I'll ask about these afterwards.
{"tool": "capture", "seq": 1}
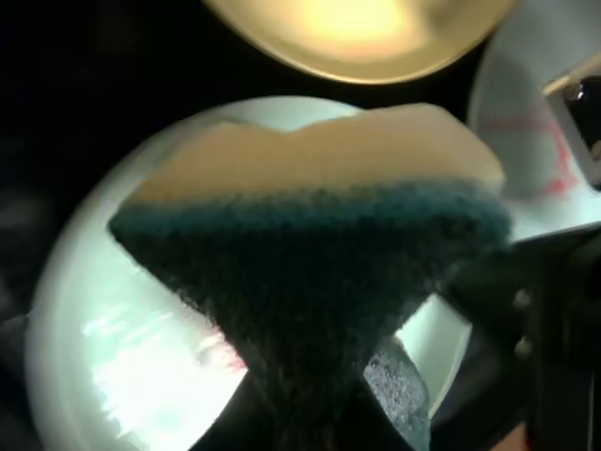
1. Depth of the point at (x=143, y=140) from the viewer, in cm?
Roughly 14.7 centimetres from the viewpoint.
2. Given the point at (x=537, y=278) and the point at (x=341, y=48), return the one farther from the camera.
Farther: the point at (x=341, y=48)
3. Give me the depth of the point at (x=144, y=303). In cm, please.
It's about 15.5 centimetres away.
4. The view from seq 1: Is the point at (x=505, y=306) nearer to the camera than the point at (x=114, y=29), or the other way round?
The closer one is the point at (x=114, y=29).
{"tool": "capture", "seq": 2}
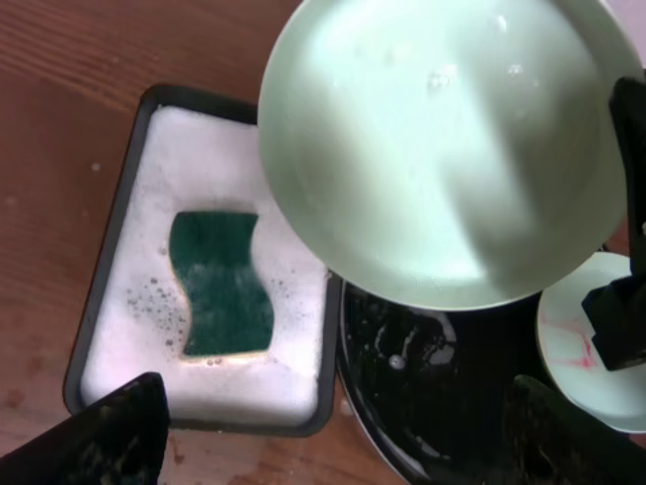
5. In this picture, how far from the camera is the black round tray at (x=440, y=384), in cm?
The depth is 40.3 centimetres.
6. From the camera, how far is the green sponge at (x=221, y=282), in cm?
34.8 centimetres or so.
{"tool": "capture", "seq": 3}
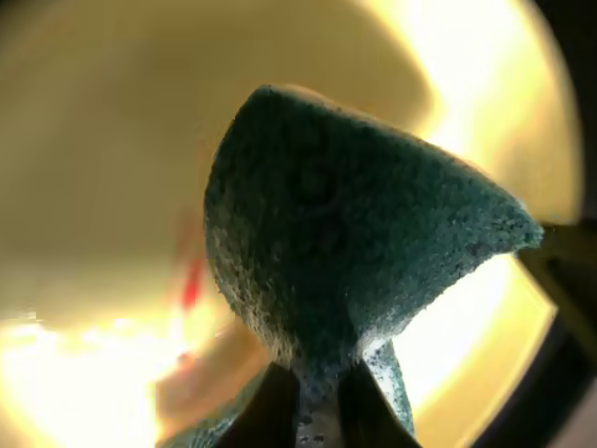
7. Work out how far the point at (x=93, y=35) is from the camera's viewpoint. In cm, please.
About 8.9 centimetres.
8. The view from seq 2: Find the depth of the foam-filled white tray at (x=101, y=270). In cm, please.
Somewhere near 33.5 centimetres.
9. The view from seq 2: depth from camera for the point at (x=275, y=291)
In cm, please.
Estimated at 37.5 centimetres.
